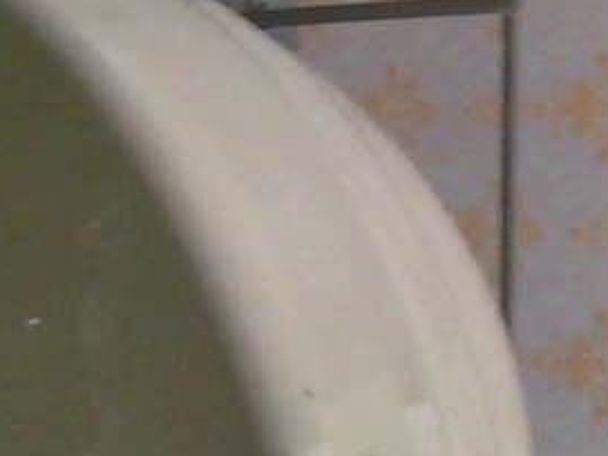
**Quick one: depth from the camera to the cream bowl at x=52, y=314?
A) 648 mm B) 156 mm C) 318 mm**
B

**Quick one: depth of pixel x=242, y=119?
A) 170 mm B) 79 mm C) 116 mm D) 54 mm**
B

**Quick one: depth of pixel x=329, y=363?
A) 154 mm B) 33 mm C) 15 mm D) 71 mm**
D

